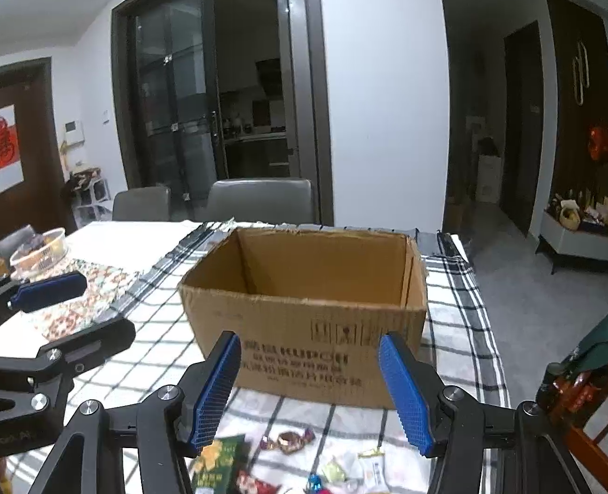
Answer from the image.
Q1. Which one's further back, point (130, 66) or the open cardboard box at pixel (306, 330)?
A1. Point (130, 66).

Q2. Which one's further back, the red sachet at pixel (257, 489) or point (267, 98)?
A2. Point (267, 98).

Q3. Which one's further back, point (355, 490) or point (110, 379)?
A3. Point (110, 379).

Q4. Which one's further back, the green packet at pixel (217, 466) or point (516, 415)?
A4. The green packet at pixel (217, 466).

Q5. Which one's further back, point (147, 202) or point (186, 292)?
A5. Point (147, 202).

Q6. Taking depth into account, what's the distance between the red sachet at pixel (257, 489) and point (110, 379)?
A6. ~28.0 centimetres.

